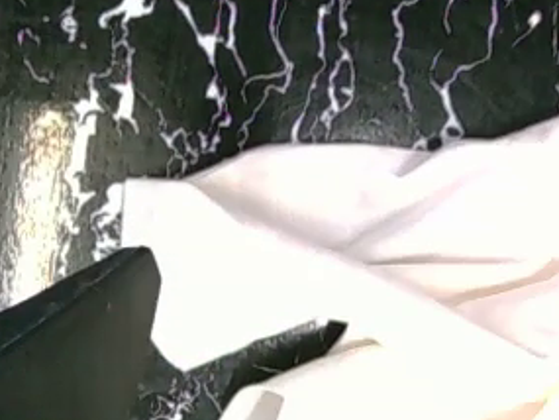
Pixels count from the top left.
Question: Find the depth of the surface at column 122, row 354. (Unit: centimetres) Roughly is fine. Tell me briefly.
Answer: Somewhere near 13 centimetres.

Question: Estimate how far from the lens the surface at column 199, row 34 is. (Unit: centimetres) Roughly is fine. Tell me briefly.
Answer: Close to 33 centimetres.

Question: Tell me: the surface at column 87, row 289 or the surface at column 485, row 271, which is nearer the camera? Answer in a sentence.
Answer: The closer one is the surface at column 87, row 289.

Question: please estimate depth for the surface at column 240, row 350
(Unit: centimetres) Roughly is fine. Tell me briefly.
Answer: 35 centimetres.

Question: How far off is the surface at column 240, row 350 from the surface at column 50, row 112 in centimetres? Roughly is fine. Tell me briefly.
Answer: 13 centimetres

Question: The surface at column 250, row 173 from the surface at column 199, row 34, distance in centimetres? Roughly is fine. Tell me briefly.
Answer: Somewhere around 6 centimetres.

Question: Less than 20 centimetres from the camera: is that where the surface at column 50, row 112 is?
Answer: no

Question: Report the depth value at the surface at column 250, row 173. (Unit: centimetres) Roughly is fine. Tell me briefly.
Answer: 33 centimetres.

